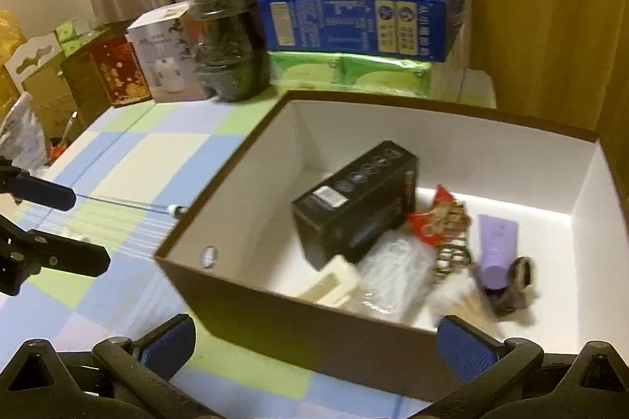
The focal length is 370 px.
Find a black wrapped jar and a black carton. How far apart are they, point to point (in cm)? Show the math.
Black wrapped jar: pixel (226, 34), depth ≈ 54.4 cm
Black carton: pixel (356, 203), depth ≈ 31.5 cm
Offset across the image ≈ 35.1 cm
Depth offset = 54.4 - 31.5 = 22.9 cm
Distance = √(offset across the image² + depth offset²) = √(35.1² + 22.9²) = 41.9 cm
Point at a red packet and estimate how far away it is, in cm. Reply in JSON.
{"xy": [436, 213], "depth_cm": 35.7}
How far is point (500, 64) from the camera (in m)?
0.598
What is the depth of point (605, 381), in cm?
6.4
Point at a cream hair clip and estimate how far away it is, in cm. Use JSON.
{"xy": [332, 283], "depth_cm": 30.2}
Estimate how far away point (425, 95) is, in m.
0.476
